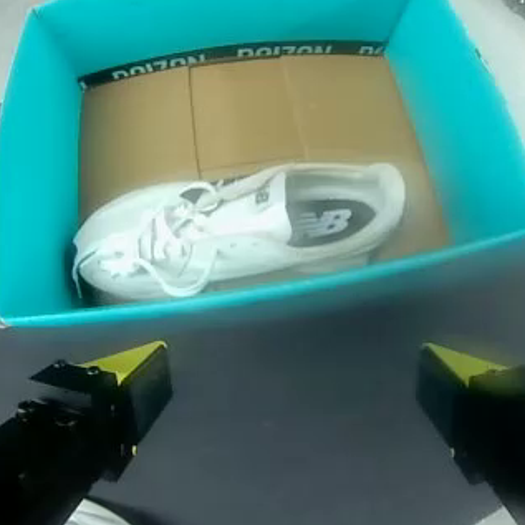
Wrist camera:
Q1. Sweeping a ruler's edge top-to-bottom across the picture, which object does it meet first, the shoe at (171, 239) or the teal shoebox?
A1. The teal shoebox

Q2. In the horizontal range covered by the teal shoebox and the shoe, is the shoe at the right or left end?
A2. Left

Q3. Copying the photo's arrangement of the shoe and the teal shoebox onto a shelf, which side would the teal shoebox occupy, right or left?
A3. Right

